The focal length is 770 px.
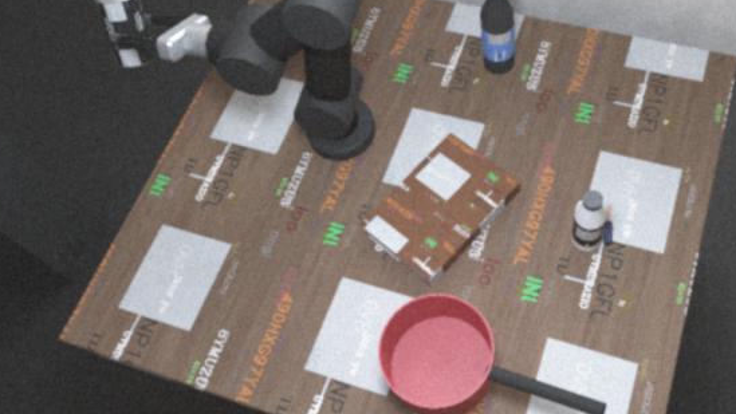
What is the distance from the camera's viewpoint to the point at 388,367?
3.873ft

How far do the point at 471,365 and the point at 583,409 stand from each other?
0.215 metres

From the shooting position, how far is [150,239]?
140.0 cm

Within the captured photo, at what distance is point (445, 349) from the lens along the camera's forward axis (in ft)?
3.955

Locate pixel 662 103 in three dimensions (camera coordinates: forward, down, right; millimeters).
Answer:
(1337, -186, 530)

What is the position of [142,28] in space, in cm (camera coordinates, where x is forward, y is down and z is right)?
(129.4, -29.5, -37.0)

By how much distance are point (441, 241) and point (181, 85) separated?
66.55 inches

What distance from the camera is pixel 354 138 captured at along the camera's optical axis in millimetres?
1378

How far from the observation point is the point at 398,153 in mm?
1389

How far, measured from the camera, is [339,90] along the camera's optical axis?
1253 millimetres

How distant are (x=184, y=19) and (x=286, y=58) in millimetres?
238

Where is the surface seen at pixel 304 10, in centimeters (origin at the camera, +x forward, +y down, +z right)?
(104.1, -26.7, -8.5)

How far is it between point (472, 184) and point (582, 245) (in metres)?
0.211

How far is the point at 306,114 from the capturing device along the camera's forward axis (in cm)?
129.8

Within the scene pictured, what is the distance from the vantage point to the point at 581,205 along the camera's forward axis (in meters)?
1.150

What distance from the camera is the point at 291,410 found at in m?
1.212
